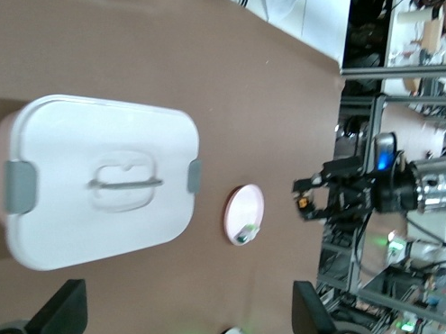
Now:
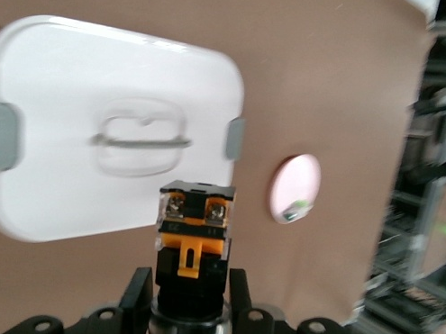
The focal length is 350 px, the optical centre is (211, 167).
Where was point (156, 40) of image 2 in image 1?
[132, 106]
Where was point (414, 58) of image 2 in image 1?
[331, 98]
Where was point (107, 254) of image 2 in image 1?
[89, 284]
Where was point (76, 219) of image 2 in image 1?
[76, 249]
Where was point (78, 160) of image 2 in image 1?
[78, 201]
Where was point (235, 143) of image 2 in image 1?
[195, 179]
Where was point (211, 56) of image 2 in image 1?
[173, 114]
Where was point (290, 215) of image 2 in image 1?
[242, 238]
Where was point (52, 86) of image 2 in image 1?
[60, 146]
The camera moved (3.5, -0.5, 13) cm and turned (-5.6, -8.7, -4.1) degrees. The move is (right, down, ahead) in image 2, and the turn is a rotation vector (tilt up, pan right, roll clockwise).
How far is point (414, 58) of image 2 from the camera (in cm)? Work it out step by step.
Same point in image 1: (331, 98)
Lens distortion: small
Corrected for the turn = (331, 98) rotated by (5.6, 8.7, 4.1) degrees = (405, 67)
Shift in x = 405 − 414 = -9 px, too small to triangulate
Depth ≈ 119.7 cm
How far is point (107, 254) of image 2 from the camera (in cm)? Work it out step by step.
Same point in image 1: (89, 284)
Lens distortion: small
Corrected for the turn = (89, 284) rotated by (5.6, 8.7, 4.1) degrees = (142, 237)
Shift in x = 142 − 107 = 35 px
Pixels from centre = 142 − 211 = -69 px
Depth = (focal length × move right − pixels from centre × move ahead) ÷ shift = (350 × 3.5 − (-69) × 13) ÷ 35 = (1225 − (-897)) ÷ 35 = 2122 ÷ 35 = 60.6 cm
